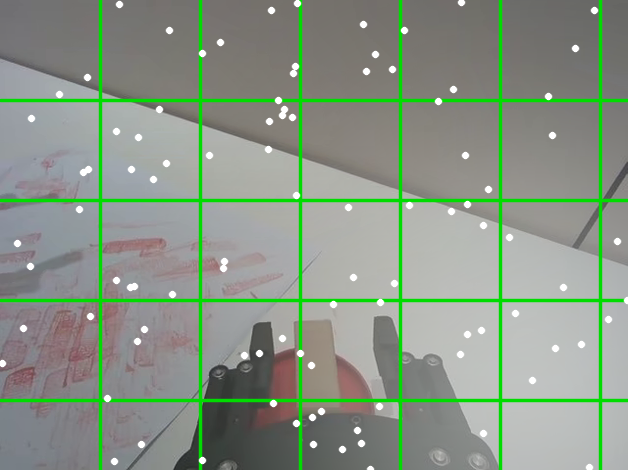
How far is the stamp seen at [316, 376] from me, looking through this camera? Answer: 13.9 cm from the camera.
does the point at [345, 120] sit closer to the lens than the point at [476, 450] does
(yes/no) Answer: No
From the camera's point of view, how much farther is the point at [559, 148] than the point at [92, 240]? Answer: Approximately 4.2 cm.
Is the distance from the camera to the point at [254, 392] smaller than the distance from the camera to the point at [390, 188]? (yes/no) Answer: Yes
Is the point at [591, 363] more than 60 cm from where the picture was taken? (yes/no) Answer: No
